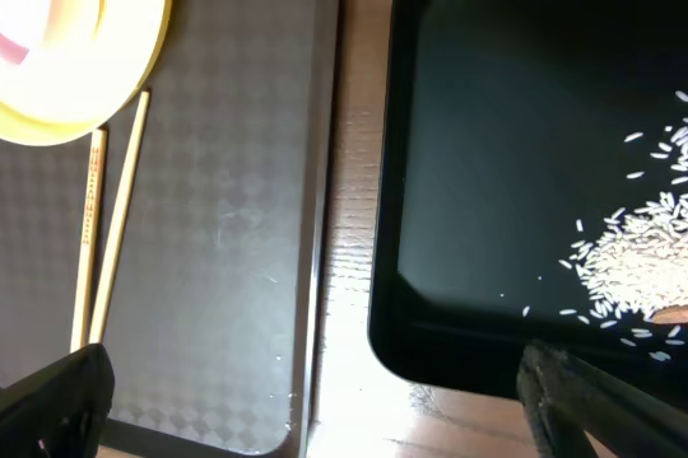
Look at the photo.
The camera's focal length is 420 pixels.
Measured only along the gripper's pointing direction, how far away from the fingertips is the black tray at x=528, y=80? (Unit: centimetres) The black tray at x=528, y=80 is 12.5 centimetres ahead.
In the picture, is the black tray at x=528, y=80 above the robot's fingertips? Yes.
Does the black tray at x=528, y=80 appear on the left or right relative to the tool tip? The black tray at x=528, y=80? right.
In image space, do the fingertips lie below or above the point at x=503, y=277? The fingertips appear below the point at x=503, y=277 in the photo.
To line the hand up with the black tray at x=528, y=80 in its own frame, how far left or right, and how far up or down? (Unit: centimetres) Shift 9.9 centimetres to the right and 5.4 centimetres up.
